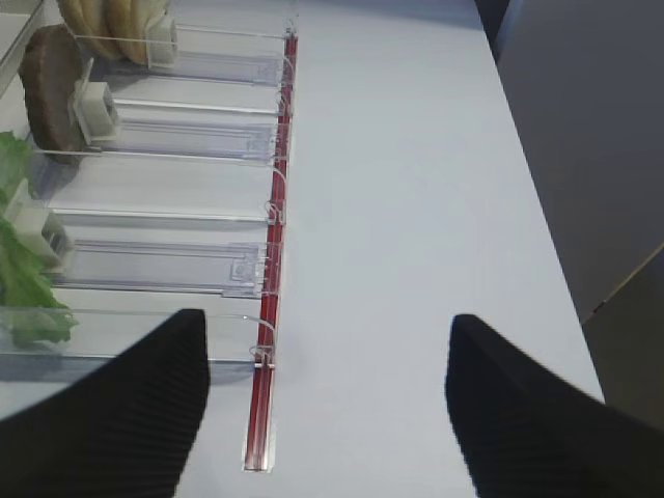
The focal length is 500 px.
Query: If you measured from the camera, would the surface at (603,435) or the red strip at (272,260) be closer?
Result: The surface at (603,435) is nearer.
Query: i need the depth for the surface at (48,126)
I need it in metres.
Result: I'd say 0.319 m.
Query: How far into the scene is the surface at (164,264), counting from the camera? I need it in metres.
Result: That's 0.333 m.
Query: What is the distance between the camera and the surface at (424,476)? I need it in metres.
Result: The camera is 0.268 m from the surface at (424,476).
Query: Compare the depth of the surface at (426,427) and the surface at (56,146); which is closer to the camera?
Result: That's the surface at (426,427).
